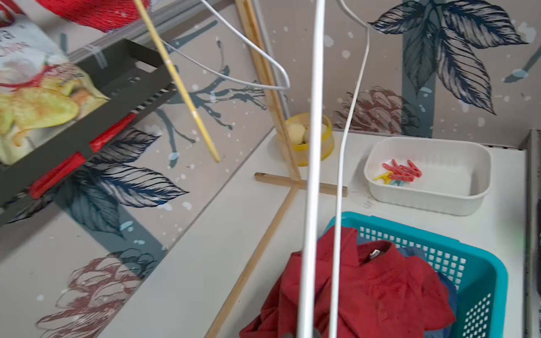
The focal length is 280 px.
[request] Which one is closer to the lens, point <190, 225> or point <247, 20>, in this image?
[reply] Going with point <247, 20>.
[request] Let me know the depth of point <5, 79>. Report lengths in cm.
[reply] About 41 centimetres.
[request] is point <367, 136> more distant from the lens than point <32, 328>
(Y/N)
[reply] Y
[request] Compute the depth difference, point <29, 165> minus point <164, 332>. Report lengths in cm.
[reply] I'd say -17 centimetres.
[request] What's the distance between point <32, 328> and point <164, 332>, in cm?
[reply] 24 centimetres
